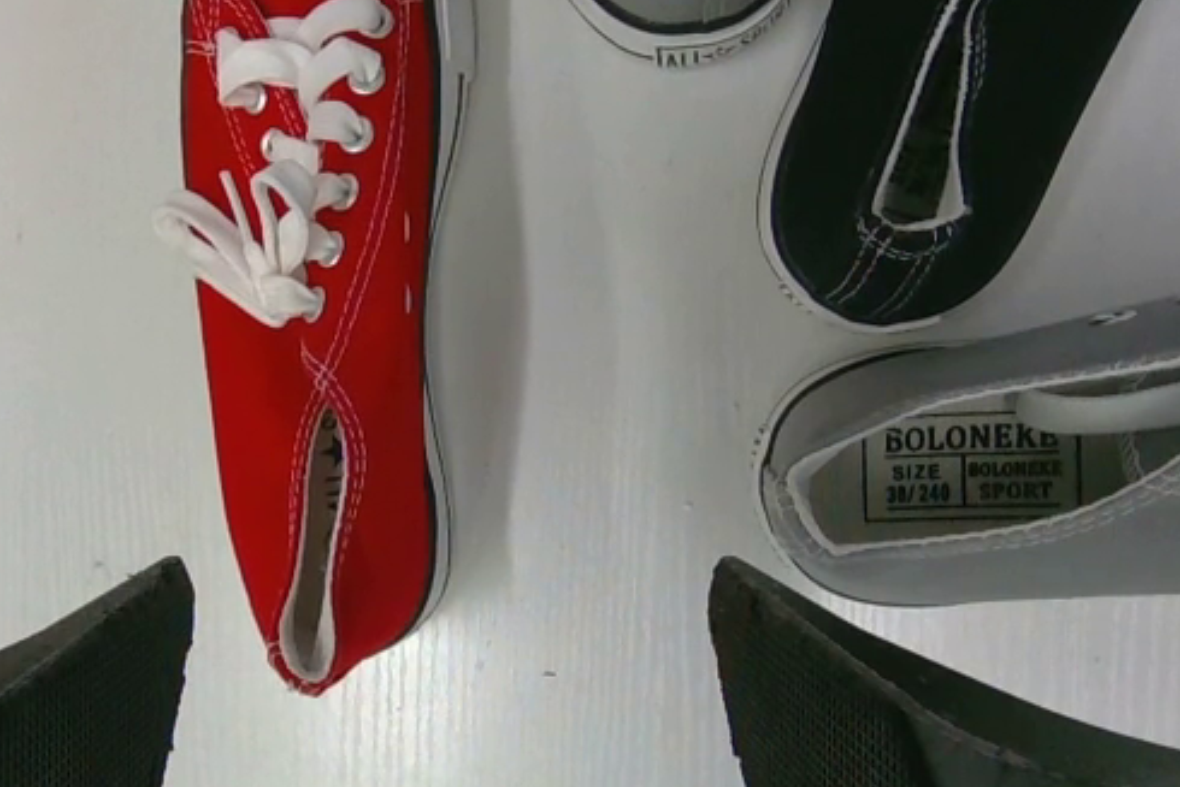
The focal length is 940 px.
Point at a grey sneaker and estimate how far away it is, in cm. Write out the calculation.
Pixel: (1048, 460)
Endpoints: (993, 341), (1005, 598)
Span in pixels = √((1005 - 993)² + (598 - 341)²) = 257 px
True span ≈ 5.8 cm
Distance from the camera = focal length · true span / span in pixels = 940 · 5.8 / 257 = 21.2 cm
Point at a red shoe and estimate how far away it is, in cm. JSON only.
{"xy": [326, 3], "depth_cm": 24.8}
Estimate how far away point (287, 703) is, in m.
0.31
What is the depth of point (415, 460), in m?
0.25
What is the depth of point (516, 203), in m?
0.28
